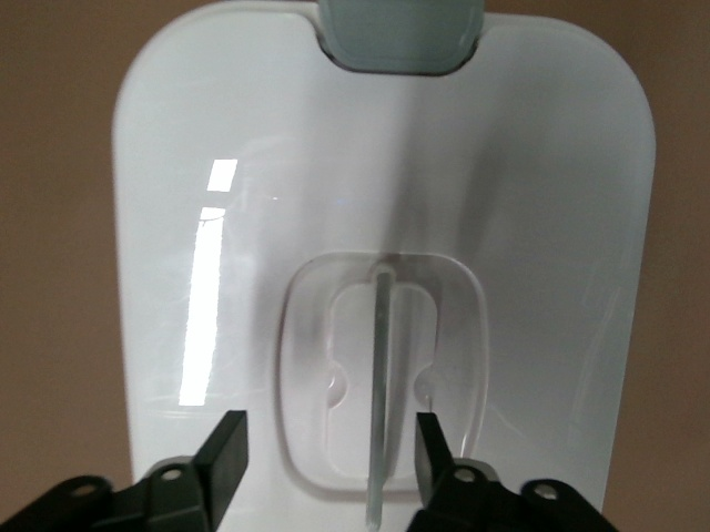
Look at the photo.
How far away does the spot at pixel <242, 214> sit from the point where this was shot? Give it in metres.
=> 0.186 m.
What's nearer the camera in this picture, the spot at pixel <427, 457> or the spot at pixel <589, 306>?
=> The spot at pixel <427, 457>.
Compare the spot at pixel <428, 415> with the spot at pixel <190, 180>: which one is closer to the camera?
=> The spot at pixel <428, 415>.
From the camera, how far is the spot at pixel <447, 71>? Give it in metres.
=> 0.174 m.
